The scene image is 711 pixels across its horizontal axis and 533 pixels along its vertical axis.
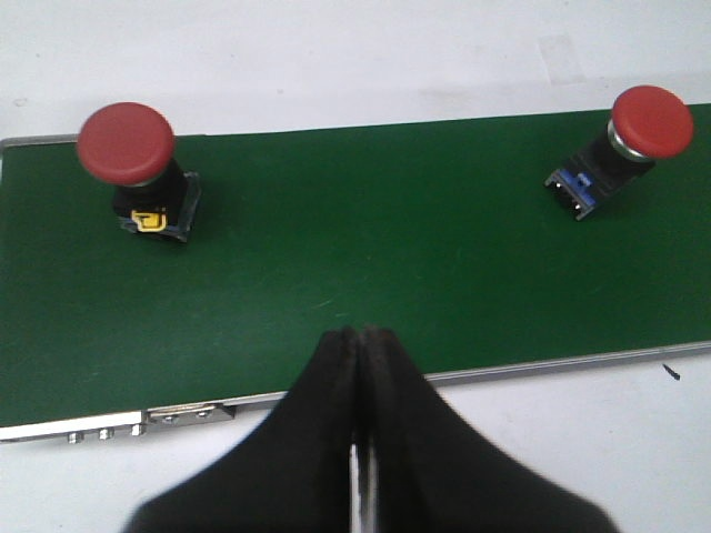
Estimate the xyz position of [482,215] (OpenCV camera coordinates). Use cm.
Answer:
(7.2, -1.6, 31.1)

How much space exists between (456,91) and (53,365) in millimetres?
324

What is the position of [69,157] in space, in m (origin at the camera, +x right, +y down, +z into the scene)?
(-0.156, -0.047, 0.301)

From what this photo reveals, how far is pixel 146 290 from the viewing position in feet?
0.916

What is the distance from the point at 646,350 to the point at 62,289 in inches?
11.91

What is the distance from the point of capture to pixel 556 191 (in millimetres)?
313

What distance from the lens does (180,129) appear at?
39.0 cm

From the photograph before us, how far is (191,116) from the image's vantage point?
39.5cm

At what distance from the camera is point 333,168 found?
314mm

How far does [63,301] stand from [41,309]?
11mm

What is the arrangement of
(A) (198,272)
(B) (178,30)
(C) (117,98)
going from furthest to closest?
(B) (178,30), (C) (117,98), (A) (198,272)

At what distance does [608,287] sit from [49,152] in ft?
1.028

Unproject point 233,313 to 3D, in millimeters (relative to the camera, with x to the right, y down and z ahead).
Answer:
(-62, 35, 279)

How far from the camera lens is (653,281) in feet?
1.002

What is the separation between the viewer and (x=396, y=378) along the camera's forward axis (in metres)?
0.089

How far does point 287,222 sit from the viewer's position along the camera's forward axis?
300 millimetres

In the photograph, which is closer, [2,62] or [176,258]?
[176,258]

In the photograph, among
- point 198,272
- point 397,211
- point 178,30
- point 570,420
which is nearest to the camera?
point 198,272

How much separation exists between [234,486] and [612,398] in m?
0.346

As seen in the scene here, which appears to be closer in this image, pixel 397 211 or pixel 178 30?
pixel 397 211

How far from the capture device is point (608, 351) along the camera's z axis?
28.9 cm

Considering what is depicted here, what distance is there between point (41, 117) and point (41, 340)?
19.0 centimetres

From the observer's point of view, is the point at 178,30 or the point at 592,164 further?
the point at 178,30
